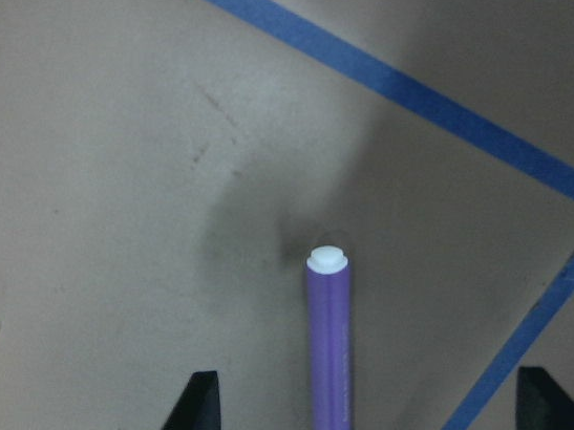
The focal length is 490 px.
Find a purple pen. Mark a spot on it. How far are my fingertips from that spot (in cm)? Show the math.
Where the fingertips would meet: pixel (364, 379), depth: about 16.0 cm
Purple pen: pixel (327, 265), depth: about 17.7 cm
Forward = object depth - fingertip depth = 17.7 - 16.0 = 1.7 cm
Right of the fingertips: about -1.2 cm
Down from the fingertips: about -3.5 cm
Distance = sqrt(forward^2 + right^2 + down^2) = sqrt(1.7^2 + (-1.2)^2 + (-3.5)^2) = 4.1 cm
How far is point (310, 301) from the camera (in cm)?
18.5
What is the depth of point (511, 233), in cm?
18.4
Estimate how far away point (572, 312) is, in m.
0.195
